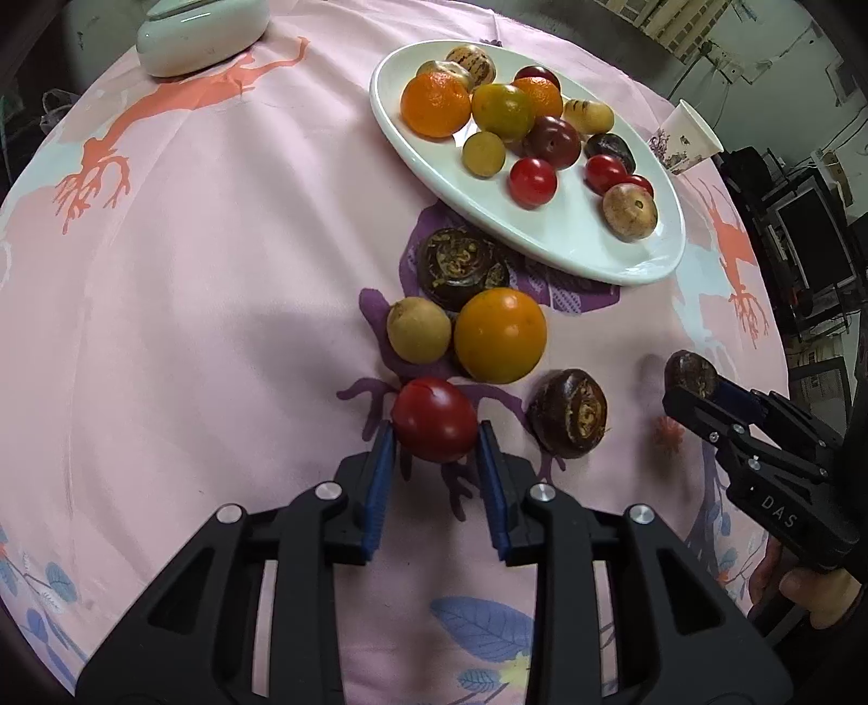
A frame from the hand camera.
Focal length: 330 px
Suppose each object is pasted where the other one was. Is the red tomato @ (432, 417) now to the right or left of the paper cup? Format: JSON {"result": "right"}
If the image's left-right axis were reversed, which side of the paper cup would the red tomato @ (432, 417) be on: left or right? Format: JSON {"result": "right"}
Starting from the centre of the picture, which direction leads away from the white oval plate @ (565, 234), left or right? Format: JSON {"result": "left"}
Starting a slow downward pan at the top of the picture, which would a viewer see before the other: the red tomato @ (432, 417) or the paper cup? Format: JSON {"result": "the paper cup"}
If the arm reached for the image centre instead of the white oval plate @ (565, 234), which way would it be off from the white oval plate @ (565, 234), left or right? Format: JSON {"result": "left"}
